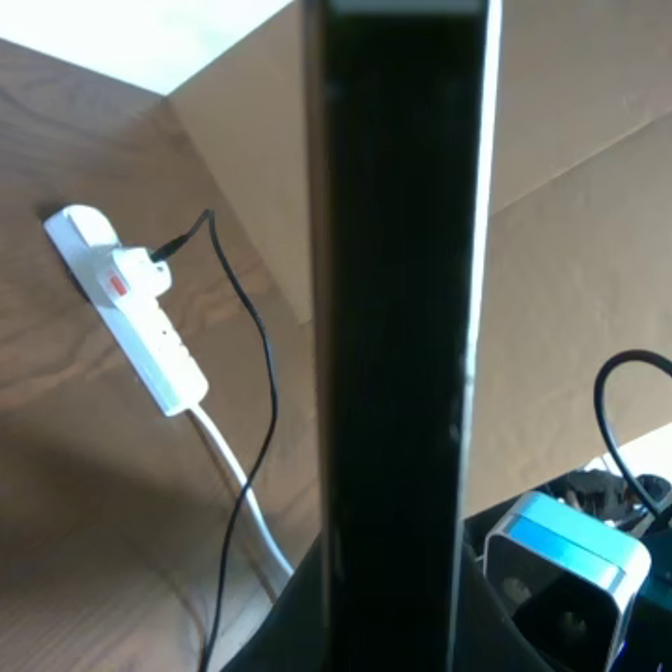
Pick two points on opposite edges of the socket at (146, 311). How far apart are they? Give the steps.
True size ~ 20.4 cm
Endpoints: (77, 206), (203, 398)
Size in pixels = sqrt((203 - 77)**2 + (398 - 206)**2) = 230 px
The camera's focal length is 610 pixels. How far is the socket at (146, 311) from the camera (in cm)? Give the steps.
Depth = focal length * true size / size in pixels = 610 * 20.4 / 230 = 54.1 cm
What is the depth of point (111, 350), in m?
0.528
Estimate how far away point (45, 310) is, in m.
0.480
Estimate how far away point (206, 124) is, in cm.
93.0
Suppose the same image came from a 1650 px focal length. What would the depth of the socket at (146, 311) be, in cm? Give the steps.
Depth = focal length * true size / size in pixels = 1650 * 20.4 / 230 = 146.3 cm
